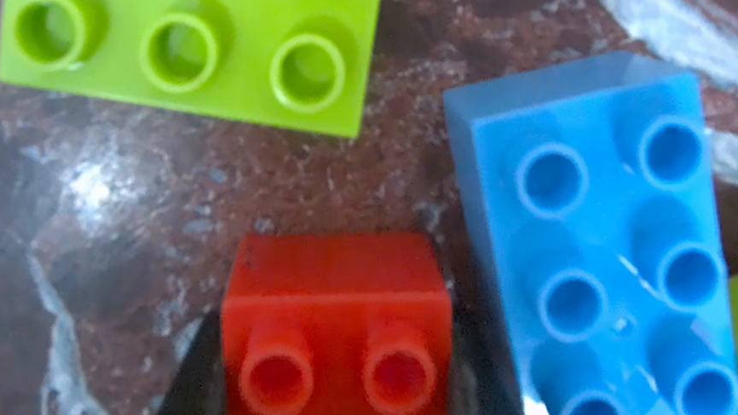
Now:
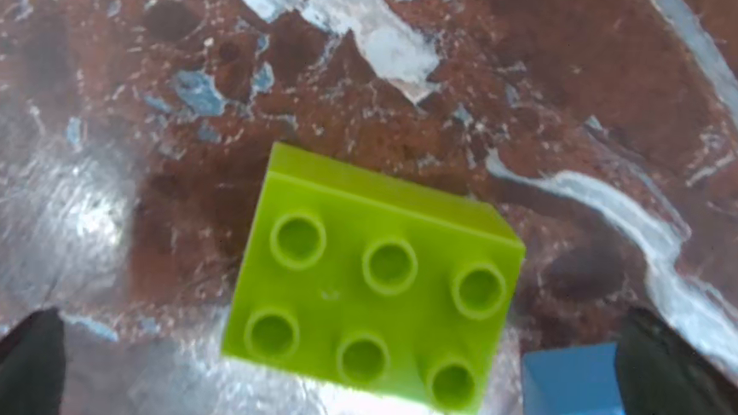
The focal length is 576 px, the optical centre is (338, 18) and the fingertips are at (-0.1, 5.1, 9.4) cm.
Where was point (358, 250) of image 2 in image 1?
out of view
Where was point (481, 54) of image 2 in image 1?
out of view
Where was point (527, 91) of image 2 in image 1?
out of view
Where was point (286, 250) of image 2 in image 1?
out of view
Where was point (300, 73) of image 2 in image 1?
out of view
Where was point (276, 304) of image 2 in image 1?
out of view
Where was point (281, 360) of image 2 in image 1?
[68, 69]
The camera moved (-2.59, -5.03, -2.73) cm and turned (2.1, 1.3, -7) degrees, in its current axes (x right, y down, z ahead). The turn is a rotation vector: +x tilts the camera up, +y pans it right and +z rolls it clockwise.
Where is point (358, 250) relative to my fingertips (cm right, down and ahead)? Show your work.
Same point in image 1: out of view, so can't triangulate
Depth ≈ 10.0 cm
Right of the camera ≈ 0.3 cm
Down from the camera ≈ 3.8 cm
From the fingertips = (right, down, depth) - fingertips = (0.3, 3.8, 10.0) - (-0.1, 5.1, 9.4) = (0.4, -1.3, 0.6) cm
Between the fingers? maybe
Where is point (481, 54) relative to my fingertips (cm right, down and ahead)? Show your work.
Same point in image 1: out of view, so can't triangulate
Depth ≈ 11.9 cm
Right of the camera = (x - centre x) × depth / focal length = (481 - 338) × 11.9 / 576 = 3.0 cm
Down from the camera = (y - centre y) × depth / focal length = (54 - 18) × 11.9 / 576 = 0.7 cm
From the fingertips = (right, down, depth) - fingertips = (3.0, 0.7, 11.9) - (-0.1, 5.1, 9.4) = (3.1, -4.4, 2.5) cm
Between the fingers? no
